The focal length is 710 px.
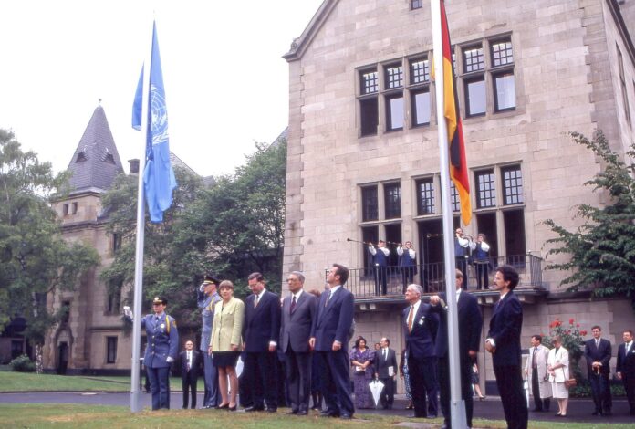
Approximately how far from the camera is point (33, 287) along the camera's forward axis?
49812mm

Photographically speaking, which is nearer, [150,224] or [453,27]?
[453,27]

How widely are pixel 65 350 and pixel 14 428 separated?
51.7 m

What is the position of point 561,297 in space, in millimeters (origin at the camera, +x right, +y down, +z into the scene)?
(7483, 2532, 21906)

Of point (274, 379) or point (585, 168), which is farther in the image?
point (585, 168)

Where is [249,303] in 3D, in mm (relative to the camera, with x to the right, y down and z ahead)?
(-1134, 1484, 11922)

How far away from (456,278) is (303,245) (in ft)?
54.8

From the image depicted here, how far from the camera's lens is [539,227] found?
74.0 feet

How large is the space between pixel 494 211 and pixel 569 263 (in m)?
3.36

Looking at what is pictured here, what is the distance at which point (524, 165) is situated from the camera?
23.2 metres

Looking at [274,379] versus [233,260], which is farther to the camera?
[233,260]

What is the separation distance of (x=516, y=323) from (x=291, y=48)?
69.9 ft

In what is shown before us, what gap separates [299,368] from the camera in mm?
11312

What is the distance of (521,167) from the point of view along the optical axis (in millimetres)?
23281

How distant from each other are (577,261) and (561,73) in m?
6.33

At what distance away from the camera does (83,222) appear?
194 ft

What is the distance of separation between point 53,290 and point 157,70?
4394 cm

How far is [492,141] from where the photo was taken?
2381 cm

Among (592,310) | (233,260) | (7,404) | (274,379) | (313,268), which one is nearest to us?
(274,379)

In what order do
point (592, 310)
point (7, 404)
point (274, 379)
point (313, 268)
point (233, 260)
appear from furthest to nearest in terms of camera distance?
point (233, 260) → point (313, 268) → point (592, 310) → point (7, 404) → point (274, 379)

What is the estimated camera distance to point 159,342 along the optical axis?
13.3 meters

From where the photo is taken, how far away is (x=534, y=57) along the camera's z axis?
23.6 meters

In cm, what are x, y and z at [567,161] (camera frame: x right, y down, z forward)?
(785, -168, 2248)
